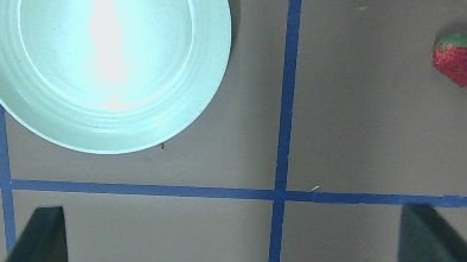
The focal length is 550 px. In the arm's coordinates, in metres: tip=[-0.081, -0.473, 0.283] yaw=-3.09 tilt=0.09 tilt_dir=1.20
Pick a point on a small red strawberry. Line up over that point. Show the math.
Small red strawberry: at (455, 52)
Going straight down, the gripper lands at: (229, 31)
Offset right in the picture: about 0.165 m
Offset up in the picture: about -0.018 m
Picture right, in the arm's axes = (cos(yaw), sin(yaw)) = (cos(-3.09), sin(-3.09)) = (-0.999, -0.052)
Picture up, in the arm's axes = (-sin(yaw), cos(yaw)) = (0.052, -0.999)
Move = offset right * picture right + offset up * picture up = 0.165 * (-0.999, -0.052) + (-0.018) * (0.052, -0.999) = (-0.166, 0.009) m
Goal = tip + move = (-0.081, -0.473) + (-0.166, 0.009) = (-0.247, -0.464) m
Length of the move = sqrt((-0.166)^2 + 0.009^2) = 0.166 m
Lined up already (within 0.02 m)? 0.166 >= 0.02, so no
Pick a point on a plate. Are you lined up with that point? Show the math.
Plate: at (100, 11)
Going straight down, the gripper lands at: (229, 31)
Offset right in the picture: about -0.098 m
Offset up in the picture: about 0.013 m
Picture right, in the arm's axes = (cos(yaw), sin(yaw)) = (cos(-3.09), sin(-3.09)) = (-0.999, -0.052)
Picture up, in the arm's axes = (-sin(yaw), cos(yaw)) = (0.052, -0.999)
Move = offset right * picture right + offset up * picture up = -0.098 * (-0.999, -0.052) + 0.013 * (0.052, -0.999) = (0.099, -0.008) m
Goal = tip + move = (-0.081, -0.473) + (0.099, -0.008) = (0.018, -0.481) m
Length of the move = sqrt(0.099^2 + (-0.008)^2) = 0.099 m
Lined up (within 0.02 m)? 0.099 >= 0.02, so no
